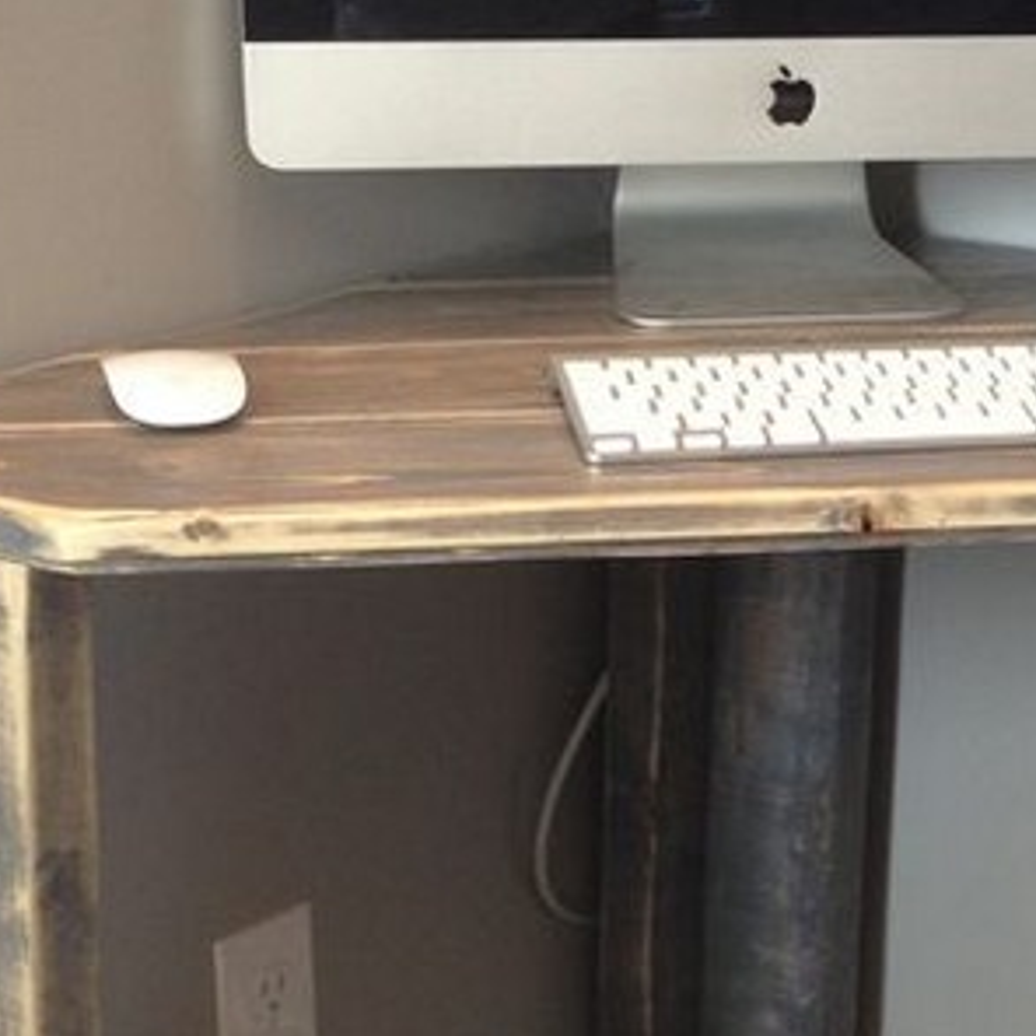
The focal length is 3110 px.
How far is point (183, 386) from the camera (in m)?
1.373
